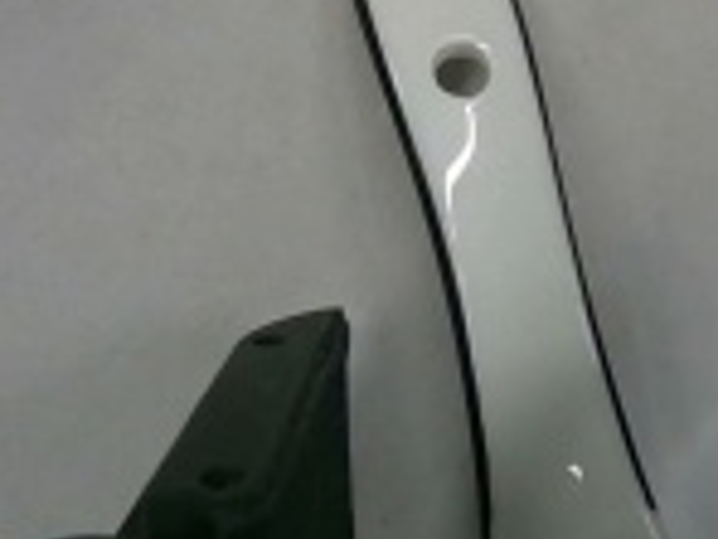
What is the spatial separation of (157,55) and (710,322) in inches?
2.74

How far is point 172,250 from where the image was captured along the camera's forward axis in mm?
118

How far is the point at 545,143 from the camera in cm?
11.0

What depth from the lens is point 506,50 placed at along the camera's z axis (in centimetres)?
11.3

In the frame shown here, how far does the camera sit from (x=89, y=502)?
0.11m

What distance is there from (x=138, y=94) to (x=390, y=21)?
2.9 centimetres

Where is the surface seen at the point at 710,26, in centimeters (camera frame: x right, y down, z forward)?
(4.2, -2.9, 12.3)

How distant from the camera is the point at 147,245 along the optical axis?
4.63 inches

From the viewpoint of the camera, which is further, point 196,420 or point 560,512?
point 560,512

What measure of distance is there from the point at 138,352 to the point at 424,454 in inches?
1.30

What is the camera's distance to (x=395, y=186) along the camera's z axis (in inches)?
4.71

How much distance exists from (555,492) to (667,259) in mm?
32

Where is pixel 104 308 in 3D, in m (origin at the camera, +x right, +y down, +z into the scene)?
(-0.027, 0.004, 0.117)

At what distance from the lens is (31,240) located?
11.7cm

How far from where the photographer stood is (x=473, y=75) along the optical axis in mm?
114

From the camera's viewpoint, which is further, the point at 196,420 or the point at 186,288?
the point at 186,288

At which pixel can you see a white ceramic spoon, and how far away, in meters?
(526,337), 0.106 meters
